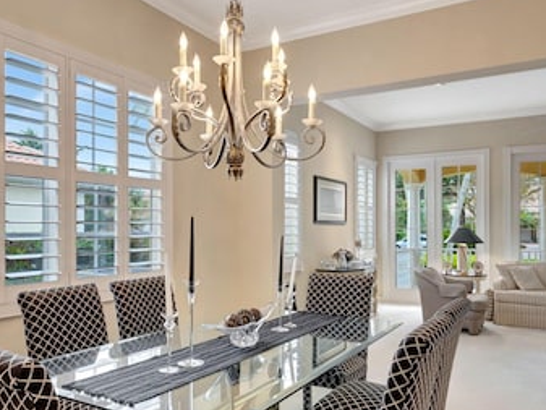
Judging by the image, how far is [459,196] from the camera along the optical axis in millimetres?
7597

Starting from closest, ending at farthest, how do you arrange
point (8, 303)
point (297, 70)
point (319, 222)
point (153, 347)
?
point (153, 347)
point (8, 303)
point (297, 70)
point (319, 222)

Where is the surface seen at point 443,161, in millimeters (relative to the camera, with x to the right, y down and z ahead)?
(2709, -682, 7778)

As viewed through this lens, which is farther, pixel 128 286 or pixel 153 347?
pixel 128 286

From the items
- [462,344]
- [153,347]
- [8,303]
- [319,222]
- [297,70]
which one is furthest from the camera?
[319,222]

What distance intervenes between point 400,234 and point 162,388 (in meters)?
6.90

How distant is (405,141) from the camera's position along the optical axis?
8.13 metres

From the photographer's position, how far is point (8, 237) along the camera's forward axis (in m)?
2.67

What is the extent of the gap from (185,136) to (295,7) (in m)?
1.37

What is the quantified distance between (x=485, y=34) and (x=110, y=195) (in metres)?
2.88

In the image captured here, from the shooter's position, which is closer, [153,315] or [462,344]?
[153,315]

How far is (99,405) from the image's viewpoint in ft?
4.97

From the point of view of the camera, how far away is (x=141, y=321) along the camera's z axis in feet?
8.86

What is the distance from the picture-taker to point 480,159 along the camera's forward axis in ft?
24.5

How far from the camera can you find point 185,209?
4.00 meters

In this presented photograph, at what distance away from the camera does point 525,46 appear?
3.42 m

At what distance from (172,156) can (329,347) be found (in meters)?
2.23

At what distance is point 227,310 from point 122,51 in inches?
92.5

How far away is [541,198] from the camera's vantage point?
701 centimetres

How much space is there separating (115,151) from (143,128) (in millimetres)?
369

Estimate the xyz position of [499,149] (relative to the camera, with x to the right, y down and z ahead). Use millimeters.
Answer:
(3408, -813, 7353)

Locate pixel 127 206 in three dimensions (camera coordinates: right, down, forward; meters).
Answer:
(-1.04, 0.02, 3.44)

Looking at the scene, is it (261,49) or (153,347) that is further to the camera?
(261,49)
